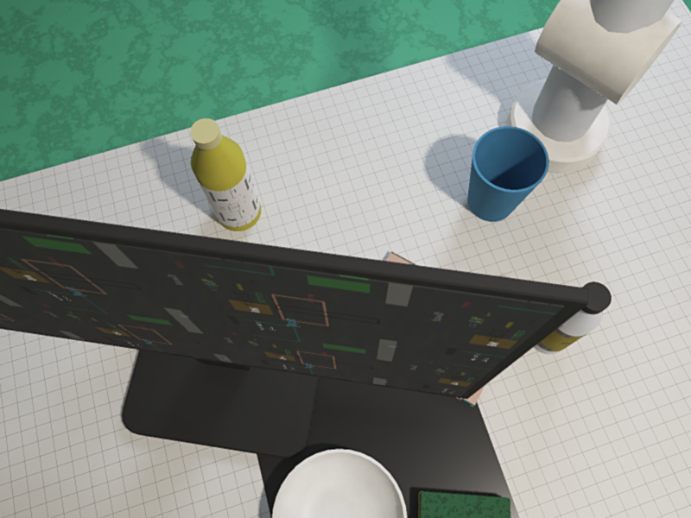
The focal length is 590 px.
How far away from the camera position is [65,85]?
1663 millimetres

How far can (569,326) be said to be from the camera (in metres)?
0.61

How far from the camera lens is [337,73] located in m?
1.66

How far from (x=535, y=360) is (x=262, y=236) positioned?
0.38m

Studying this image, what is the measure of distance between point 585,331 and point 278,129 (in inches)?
18.99

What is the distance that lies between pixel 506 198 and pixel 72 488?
0.60 meters

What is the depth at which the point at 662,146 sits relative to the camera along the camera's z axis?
2.667 feet

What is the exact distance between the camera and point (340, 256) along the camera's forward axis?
0.29 m

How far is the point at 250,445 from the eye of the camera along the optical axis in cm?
67.1

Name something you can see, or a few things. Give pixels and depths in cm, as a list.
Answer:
- monitor (262, 324): 42.5 cm
- cup (505, 169): 76.6 cm
- bottle (224, 177): 65.1 cm

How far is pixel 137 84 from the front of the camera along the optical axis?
1659 millimetres

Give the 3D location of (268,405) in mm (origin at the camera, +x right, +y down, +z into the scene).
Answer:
(-90, 170, 686)

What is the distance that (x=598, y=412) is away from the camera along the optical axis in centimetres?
68.7

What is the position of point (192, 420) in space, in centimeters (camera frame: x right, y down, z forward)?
(-17.7, 18.6, 68.2)

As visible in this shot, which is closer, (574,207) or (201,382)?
(201,382)

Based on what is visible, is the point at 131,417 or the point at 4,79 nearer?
the point at 131,417

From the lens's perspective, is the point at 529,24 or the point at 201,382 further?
the point at 529,24

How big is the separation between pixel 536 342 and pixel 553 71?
462mm
